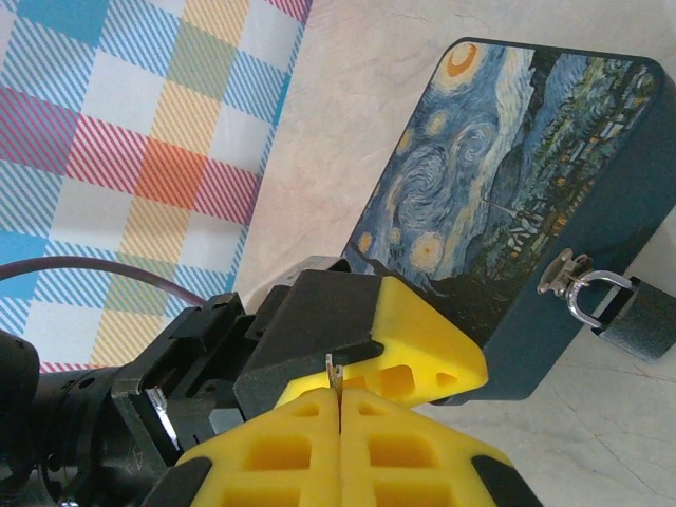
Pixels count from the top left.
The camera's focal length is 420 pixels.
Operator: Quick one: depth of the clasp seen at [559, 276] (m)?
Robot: Estimated at 0.181 metres.
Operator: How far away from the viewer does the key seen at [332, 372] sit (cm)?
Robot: I'd say 9.8 centimetres.
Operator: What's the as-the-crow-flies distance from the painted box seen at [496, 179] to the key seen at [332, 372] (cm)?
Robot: Roughly 14.3 centimetres in a straight line.
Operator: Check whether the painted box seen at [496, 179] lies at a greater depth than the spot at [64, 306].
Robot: no
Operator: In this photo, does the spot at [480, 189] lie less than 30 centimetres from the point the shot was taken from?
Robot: yes
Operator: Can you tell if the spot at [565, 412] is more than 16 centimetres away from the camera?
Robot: yes
